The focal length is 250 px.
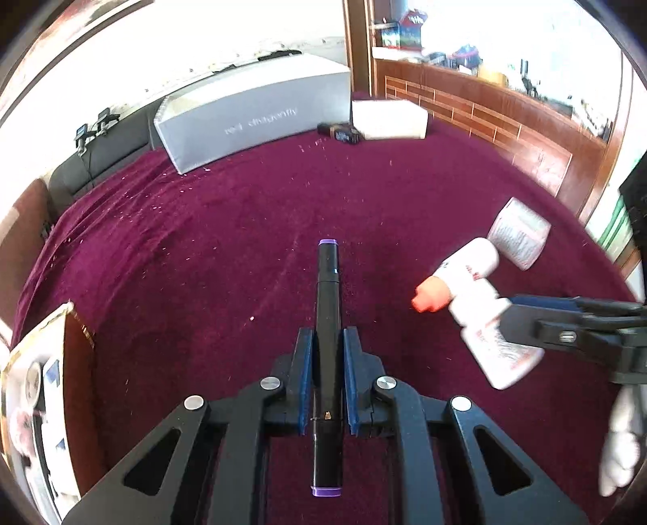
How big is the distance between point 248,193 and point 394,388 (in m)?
0.239

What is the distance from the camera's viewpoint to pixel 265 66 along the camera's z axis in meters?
0.348

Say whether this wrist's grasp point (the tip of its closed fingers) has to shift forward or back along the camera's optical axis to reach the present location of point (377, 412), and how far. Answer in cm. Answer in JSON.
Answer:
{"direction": "back", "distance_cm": 6.2}

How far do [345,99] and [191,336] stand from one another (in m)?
0.371

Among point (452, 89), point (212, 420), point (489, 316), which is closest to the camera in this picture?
point (212, 420)

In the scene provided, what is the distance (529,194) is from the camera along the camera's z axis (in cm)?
22.0

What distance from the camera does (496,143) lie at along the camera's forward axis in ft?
2.084

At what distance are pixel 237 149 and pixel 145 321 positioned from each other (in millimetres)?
271

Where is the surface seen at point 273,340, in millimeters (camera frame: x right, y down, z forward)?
(-32, 41, 147)

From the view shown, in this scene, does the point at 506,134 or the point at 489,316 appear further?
the point at 506,134

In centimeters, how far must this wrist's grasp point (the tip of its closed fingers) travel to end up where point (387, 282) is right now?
6.3

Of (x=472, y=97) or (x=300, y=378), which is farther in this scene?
(x=472, y=97)

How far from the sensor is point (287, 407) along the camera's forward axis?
71 mm

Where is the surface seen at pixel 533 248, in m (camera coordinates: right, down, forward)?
(0.162, -0.020, 0.142)

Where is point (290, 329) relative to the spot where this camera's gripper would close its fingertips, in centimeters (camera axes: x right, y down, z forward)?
(-2.1, 0.0, 2.0)

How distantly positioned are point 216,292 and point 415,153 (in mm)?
283

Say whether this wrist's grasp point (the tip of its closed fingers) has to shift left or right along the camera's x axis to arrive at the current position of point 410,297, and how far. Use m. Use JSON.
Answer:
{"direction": "right", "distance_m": 0.057}

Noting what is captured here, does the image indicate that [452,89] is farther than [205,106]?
Yes

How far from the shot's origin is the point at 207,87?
33.1 centimetres

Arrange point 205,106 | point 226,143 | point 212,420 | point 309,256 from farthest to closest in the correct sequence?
point 226,143
point 205,106
point 309,256
point 212,420

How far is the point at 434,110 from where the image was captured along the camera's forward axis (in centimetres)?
80.1

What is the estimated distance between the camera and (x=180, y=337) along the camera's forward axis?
0.151 meters

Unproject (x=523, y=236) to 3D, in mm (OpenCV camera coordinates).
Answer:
(154, -30, 145)

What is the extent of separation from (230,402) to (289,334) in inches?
3.05

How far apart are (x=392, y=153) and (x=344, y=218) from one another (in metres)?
0.148

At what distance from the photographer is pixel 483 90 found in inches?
21.32

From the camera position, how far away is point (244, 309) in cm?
16.2
